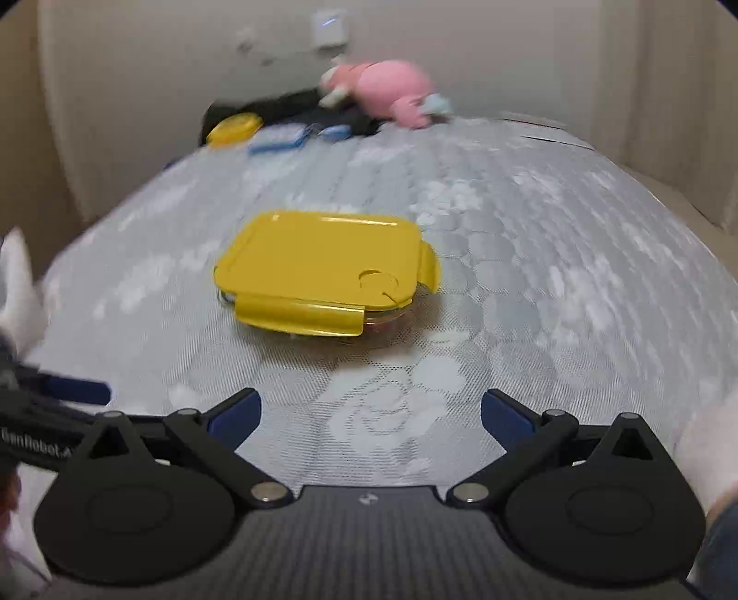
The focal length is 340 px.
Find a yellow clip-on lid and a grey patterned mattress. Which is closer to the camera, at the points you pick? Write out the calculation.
Yellow clip-on lid: at (324, 268), depth ≈ 31.1 cm
Grey patterned mattress: at (575, 277), depth ≈ 40.1 cm
Comparison: 31.1 < 40.1
Closer to the camera: yellow clip-on lid
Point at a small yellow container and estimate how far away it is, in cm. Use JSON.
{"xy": [232, 130], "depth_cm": 85.2}
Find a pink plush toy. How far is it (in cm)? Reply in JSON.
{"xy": [391, 91], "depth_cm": 93.8}
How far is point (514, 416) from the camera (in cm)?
10.1
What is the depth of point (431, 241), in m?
0.464
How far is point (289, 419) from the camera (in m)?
0.268
